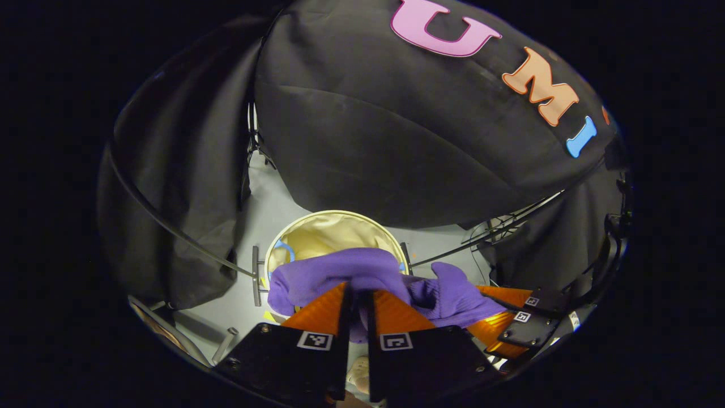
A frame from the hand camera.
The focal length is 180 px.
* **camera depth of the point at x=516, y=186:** 21.4 inches
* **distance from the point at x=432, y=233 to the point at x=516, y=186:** 24.5 inches
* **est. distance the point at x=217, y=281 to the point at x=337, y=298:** 34.2 inches
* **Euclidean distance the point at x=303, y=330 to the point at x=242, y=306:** 37.5 inches
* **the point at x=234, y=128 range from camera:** 16.4 inches
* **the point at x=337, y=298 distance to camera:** 4.5 inches
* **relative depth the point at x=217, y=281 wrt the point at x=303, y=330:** 19.9 inches
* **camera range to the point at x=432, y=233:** 41.7 inches
